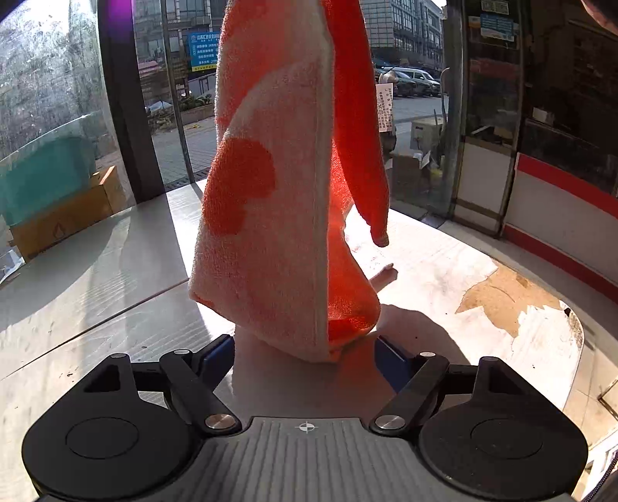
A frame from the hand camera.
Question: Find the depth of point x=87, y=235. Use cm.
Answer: 41.4 cm

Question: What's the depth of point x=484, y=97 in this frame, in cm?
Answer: 117.7 cm

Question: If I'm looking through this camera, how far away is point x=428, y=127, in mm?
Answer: 2210 mm

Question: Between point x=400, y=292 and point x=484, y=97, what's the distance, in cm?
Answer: 163.2 cm

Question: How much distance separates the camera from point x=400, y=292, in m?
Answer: 0.250 m

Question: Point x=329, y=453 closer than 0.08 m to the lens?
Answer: yep

